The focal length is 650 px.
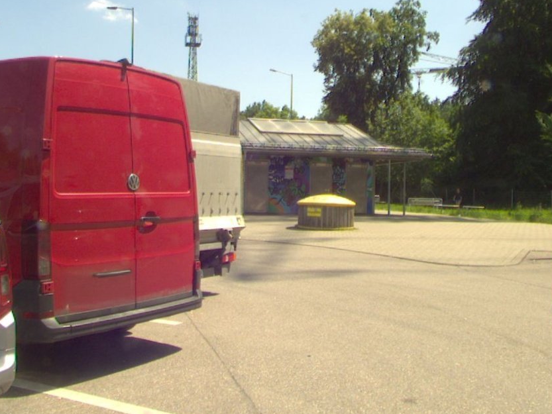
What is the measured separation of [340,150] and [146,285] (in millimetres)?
23404

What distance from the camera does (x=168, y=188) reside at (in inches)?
230

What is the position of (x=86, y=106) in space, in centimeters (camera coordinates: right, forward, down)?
(-152, 512, -78)

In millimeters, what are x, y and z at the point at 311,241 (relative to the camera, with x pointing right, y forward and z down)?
(992, 18216, 911)

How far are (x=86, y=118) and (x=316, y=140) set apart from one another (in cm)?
2504

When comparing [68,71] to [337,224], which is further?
[337,224]

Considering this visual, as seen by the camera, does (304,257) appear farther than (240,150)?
Yes

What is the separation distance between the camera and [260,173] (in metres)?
29.2

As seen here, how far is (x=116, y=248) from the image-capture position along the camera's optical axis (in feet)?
17.4

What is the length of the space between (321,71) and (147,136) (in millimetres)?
64908

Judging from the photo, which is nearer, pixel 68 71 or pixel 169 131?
pixel 68 71

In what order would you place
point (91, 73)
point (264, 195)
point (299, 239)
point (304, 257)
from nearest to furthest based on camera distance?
point (91, 73) → point (304, 257) → point (299, 239) → point (264, 195)

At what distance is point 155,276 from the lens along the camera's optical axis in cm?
570

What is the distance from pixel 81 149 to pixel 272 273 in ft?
23.6

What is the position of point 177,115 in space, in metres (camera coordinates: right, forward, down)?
(-0.92, 6.01, -0.82)

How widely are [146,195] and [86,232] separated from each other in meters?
0.70

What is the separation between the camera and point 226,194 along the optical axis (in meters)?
9.24

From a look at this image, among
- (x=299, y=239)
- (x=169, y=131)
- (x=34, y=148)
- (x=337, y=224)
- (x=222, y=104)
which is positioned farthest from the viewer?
(x=337, y=224)

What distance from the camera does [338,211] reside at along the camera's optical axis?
20947mm

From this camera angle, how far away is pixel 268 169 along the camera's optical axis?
1157 inches

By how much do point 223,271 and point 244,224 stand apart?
726 mm

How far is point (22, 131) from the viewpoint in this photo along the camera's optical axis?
493 cm

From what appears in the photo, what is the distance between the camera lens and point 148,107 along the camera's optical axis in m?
5.65
